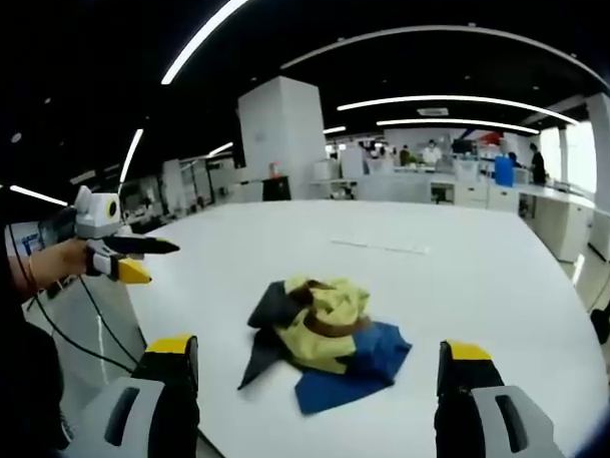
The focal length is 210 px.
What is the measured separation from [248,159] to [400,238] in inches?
127.08

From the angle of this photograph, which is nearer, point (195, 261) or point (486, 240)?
point (486, 240)

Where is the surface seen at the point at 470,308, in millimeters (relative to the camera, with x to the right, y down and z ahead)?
(283, 131, 264)

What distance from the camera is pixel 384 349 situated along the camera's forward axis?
8.79 inches

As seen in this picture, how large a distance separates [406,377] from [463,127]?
7.087 metres

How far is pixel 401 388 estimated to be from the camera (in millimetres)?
175

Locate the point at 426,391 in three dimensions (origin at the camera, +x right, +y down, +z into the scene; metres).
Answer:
(0.137, 0.183, 0.159)

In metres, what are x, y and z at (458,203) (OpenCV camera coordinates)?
(1.604, -0.293, 1.809)

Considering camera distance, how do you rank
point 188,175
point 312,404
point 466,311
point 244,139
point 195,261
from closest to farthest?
1. point 312,404
2. point 466,311
3. point 195,261
4. point 244,139
5. point 188,175

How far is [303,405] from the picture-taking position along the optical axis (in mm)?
178

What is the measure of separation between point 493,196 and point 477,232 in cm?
170.9

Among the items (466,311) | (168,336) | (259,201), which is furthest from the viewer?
(259,201)

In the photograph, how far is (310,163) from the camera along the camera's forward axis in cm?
322.6

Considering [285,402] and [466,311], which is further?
[466,311]

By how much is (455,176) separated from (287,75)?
2.941 meters

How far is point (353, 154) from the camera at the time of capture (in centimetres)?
249.3

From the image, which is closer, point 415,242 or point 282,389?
point 282,389

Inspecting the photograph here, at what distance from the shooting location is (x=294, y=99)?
286.7 centimetres

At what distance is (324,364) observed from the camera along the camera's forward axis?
0.226m

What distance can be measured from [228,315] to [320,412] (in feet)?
0.845

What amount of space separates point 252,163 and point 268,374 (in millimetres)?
3424

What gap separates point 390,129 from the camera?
5.804 metres

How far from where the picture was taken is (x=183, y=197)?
16.465ft
